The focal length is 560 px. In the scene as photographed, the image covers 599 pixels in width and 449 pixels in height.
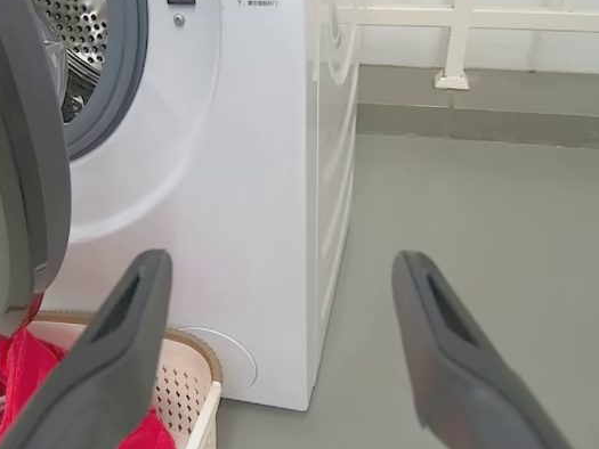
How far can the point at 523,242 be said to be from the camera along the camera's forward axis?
0.883m

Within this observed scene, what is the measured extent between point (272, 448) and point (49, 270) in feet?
1.218

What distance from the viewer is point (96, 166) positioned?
0.493 m

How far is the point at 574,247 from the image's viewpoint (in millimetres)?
872

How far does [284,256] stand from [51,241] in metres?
0.231

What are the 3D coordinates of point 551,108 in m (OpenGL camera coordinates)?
(0.497, 0.230, -1.139)

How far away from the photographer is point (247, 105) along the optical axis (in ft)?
1.349

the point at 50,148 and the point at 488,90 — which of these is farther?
the point at 488,90

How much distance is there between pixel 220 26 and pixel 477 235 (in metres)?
0.633

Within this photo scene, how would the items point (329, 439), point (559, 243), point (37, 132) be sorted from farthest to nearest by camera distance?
point (559, 243), point (329, 439), point (37, 132)

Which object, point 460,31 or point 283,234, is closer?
point 283,234

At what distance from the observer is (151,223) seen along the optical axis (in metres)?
0.494

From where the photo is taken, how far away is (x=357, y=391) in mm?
655

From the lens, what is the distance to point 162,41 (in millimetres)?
411

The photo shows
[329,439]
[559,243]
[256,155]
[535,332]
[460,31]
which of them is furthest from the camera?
[460,31]

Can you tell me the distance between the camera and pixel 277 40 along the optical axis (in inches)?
14.88

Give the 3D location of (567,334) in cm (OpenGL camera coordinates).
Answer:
(32.5, -13.4, -72.5)

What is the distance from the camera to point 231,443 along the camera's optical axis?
1.959 feet

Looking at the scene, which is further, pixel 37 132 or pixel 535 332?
pixel 535 332

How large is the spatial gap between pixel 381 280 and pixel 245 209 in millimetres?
387

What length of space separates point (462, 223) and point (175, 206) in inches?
22.77

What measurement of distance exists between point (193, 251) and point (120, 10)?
0.214 meters

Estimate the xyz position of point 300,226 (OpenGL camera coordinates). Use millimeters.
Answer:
(-1, -2, -465)
